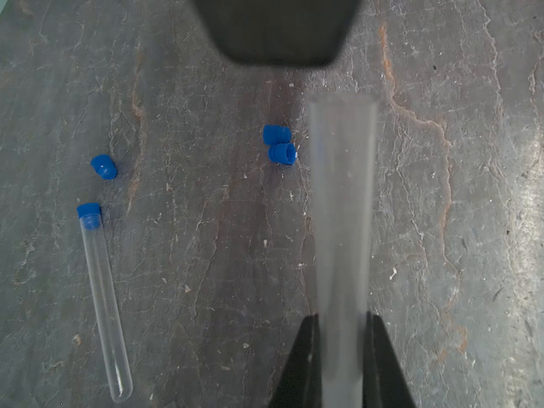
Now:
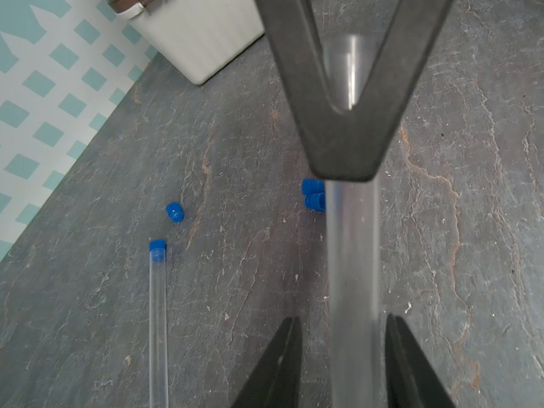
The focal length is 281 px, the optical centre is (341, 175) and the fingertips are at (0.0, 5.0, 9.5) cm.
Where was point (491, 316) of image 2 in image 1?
[481, 280]
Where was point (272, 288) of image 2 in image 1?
[237, 256]
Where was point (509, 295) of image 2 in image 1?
[502, 258]
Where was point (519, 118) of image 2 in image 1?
[526, 47]
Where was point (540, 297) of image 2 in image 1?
[534, 259]
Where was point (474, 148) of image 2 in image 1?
[471, 85]
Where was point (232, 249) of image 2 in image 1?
[185, 212]
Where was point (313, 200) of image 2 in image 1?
[279, 152]
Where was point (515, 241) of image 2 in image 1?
[512, 199]
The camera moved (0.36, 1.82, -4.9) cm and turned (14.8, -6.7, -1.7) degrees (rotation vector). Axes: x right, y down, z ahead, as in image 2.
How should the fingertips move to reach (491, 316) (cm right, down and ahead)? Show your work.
Same point in image 1: (481, 280)
Lens distortion: small
Corrected for the turn = (481, 280) rotated by (-14.8, 6.7, 1.7) degrees = (547, 393)
Parallax in y = 393 - 316 = 77 px
Pixels from centre = 393 - 175 = 218 px
Depth = (focal length * move down - pixels from centre * move ahead) / parallax = (281 * 1.82 - 218 * (-4.9)) / 77 = (511.42 - (-1068.2)) / 77 = 1579.62 / 77 = 20.5 cm
Right of the camera: about 10.9 cm
Down from the camera: about 9.7 cm
From the fingertips = (right, down, depth) - fingertips = (10.9, 9.7, 20.5) - (0.0, 5.0, 9.5) = (10.9, 4.7, 11.0) cm
Between the fingers? no
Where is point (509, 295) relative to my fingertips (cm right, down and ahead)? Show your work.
Same point in image 1: (502, 258)
Lens distortion: small
Corrected for the turn = (502, 258) rotated by (-14.8, 6.7, 1.7) degrees = (570, 364)
Parallax in y = 364 - 295 = 69 px
Pixels from centre = 364 - 175 = 189 px
Depth = (focal length * move down - pixels from centre * move ahead) / parallax = (281 * 1.82 - 189 * (-4.9)) / 69 = (511.42 - (-926.1)) / 69 = 1437.52 / 69 = 20.8 cm
Right of the camera: about 12.4 cm
Down from the camera: about 8.4 cm
From the fingertips = (right, down, depth) - fingertips = (12.4, 8.4, 20.8) - (0.0, 5.0, 9.5) = (12.4, 3.4, 11.3) cm
Between the fingers? no
